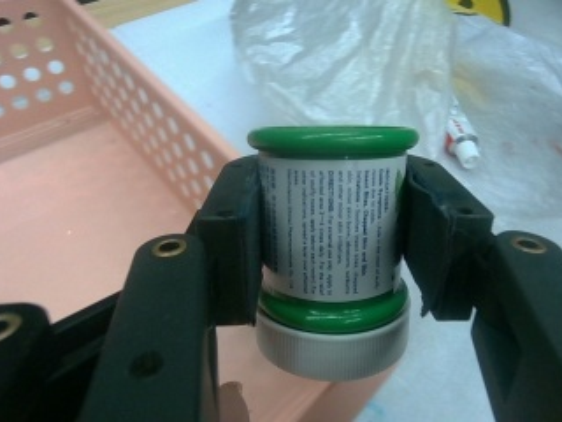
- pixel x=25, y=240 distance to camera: 228 millimetres
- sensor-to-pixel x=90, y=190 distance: 251 millimetres
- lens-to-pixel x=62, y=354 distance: 67 millimetres
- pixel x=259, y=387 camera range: 183 millimetres
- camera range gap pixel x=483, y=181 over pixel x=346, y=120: 102 millimetres
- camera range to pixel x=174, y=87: 322 millimetres
